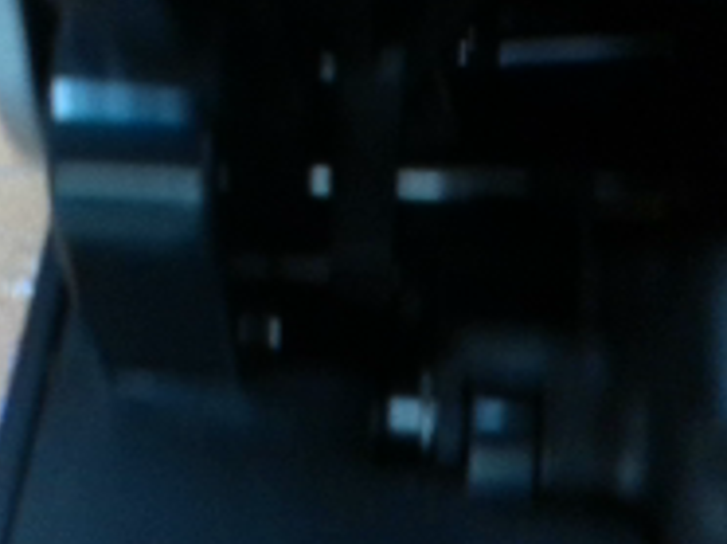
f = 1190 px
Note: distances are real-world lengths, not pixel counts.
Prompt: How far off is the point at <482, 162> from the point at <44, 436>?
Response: about 4.2 centimeters

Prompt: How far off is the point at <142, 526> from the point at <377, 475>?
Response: about 1.7 centimeters

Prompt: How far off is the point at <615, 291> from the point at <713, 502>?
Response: about 1.6 centimeters

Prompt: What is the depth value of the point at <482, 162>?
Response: about 10.2 centimeters

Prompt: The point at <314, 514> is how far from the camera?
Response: about 8.6 centimeters

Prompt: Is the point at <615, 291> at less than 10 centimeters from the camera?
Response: yes

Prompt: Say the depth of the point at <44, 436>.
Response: about 8.9 centimeters

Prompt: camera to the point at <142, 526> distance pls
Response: about 8.6 centimeters

